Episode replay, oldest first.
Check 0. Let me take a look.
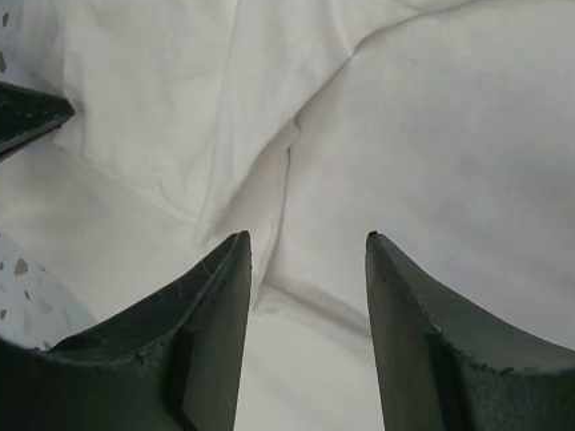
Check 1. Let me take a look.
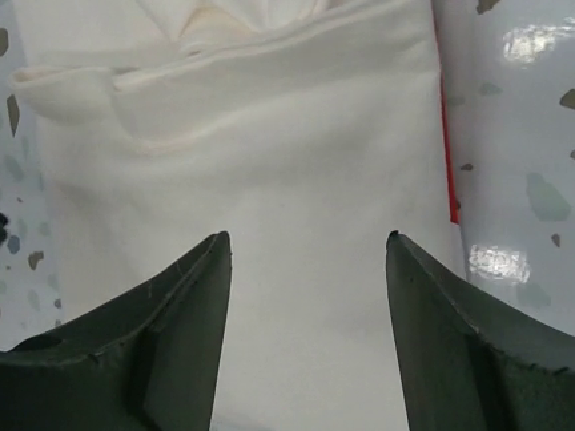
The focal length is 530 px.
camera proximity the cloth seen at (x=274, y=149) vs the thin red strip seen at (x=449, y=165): thin red strip
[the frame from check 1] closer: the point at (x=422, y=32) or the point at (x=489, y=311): point at (x=489, y=311)
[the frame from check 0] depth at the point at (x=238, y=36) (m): 0.25
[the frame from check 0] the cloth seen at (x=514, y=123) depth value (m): 0.20
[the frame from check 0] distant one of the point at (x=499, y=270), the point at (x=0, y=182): point at (x=0, y=182)
